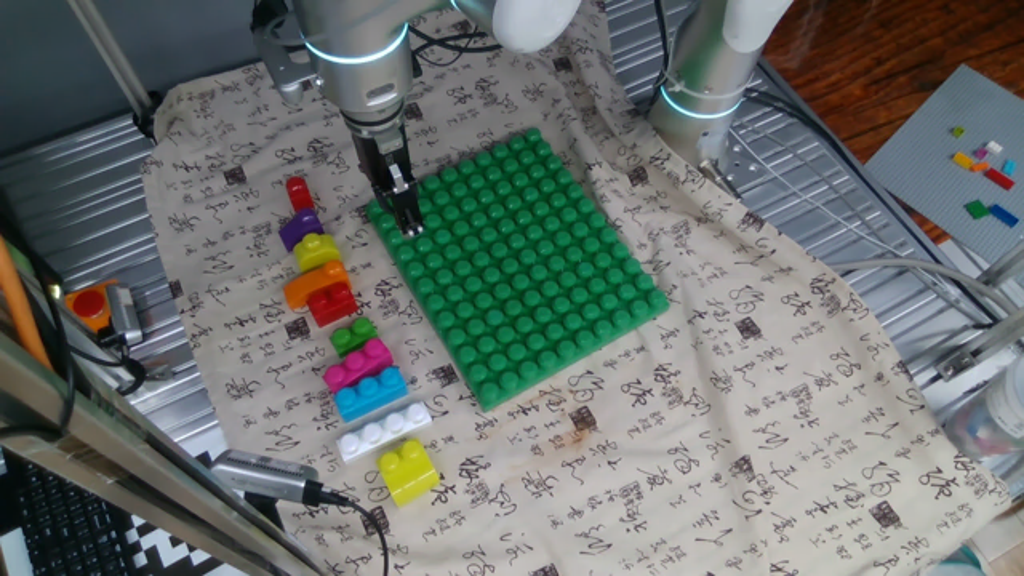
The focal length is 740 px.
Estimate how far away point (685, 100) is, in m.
1.060
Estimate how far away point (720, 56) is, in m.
0.975
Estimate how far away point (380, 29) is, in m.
0.659
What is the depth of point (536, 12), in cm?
61.8
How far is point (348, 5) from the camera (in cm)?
62.2
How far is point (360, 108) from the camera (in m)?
0.735
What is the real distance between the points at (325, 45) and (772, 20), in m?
0.578
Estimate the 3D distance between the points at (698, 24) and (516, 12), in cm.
44.3
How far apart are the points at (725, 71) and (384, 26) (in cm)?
52.8
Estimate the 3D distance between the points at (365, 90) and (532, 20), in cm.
18.7
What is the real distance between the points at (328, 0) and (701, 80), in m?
0.580
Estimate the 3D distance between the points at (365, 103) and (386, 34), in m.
0.083
